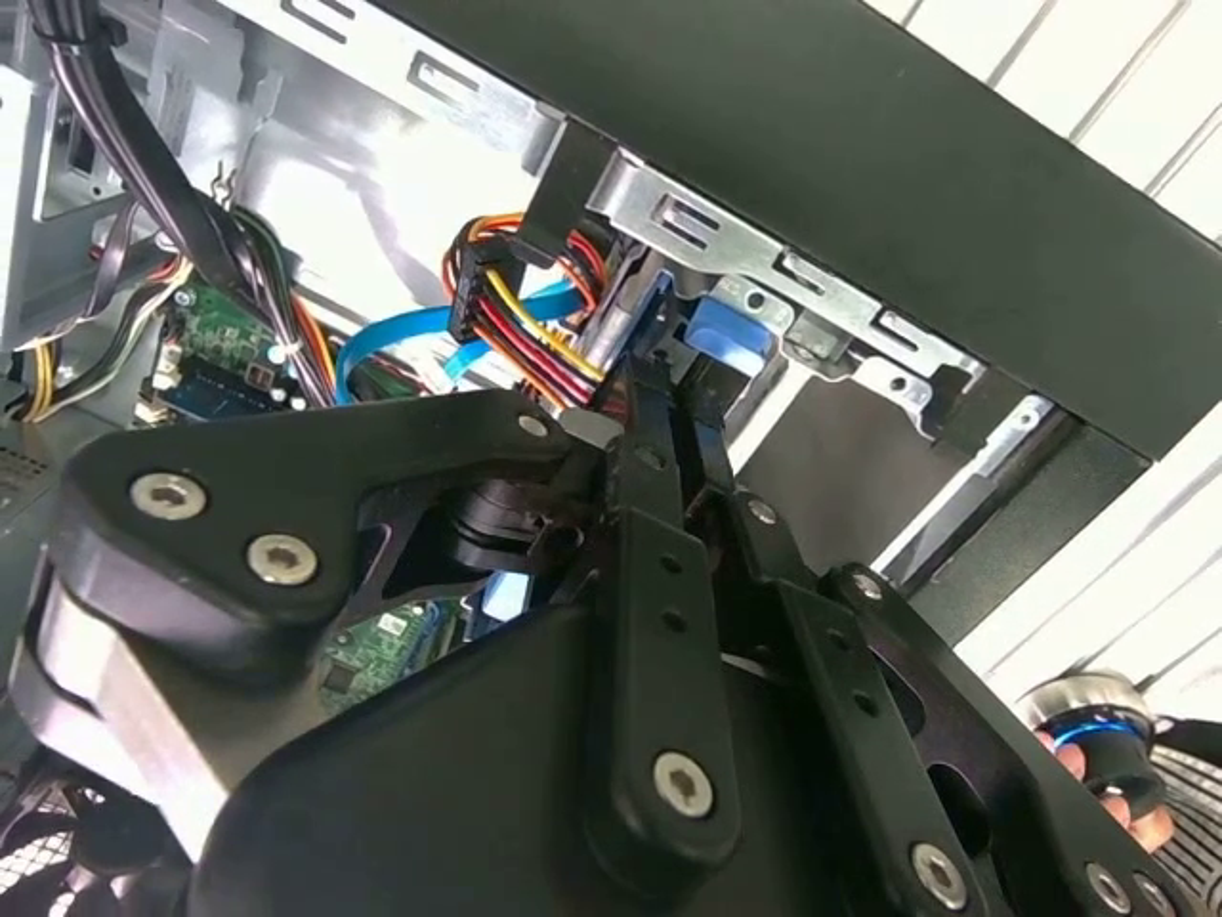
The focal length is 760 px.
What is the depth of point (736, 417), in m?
0.172
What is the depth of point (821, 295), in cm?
13.9
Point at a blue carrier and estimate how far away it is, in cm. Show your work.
Position in the image: (716, 344)
Edges: (692, 317), (769, 358)
Span in pixels = √((769 − 692)² + (358 − 317)²) = 87 px
Real span ≈ 1.8 cm
Distance from the camera = focal length × real span ÷ span in pixels = 760 × 1.8 ÷ 87 = 15.7 cm
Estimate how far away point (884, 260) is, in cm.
13.0
